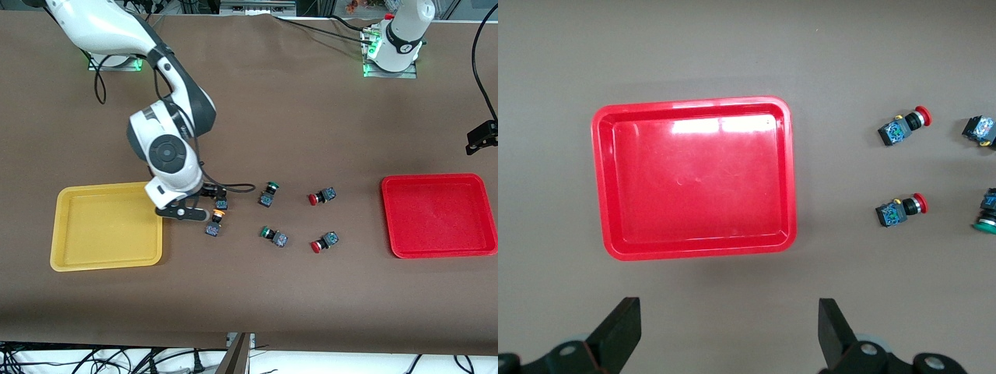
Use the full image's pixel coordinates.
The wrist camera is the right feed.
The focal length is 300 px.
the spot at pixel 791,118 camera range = 525 millimeters.
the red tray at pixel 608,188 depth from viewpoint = 516 millimeters.
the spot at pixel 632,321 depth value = 140 millimeters.
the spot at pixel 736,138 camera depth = 530 millimeters.
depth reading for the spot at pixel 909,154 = 538 millimeters.
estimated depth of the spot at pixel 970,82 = 526 millimeters.
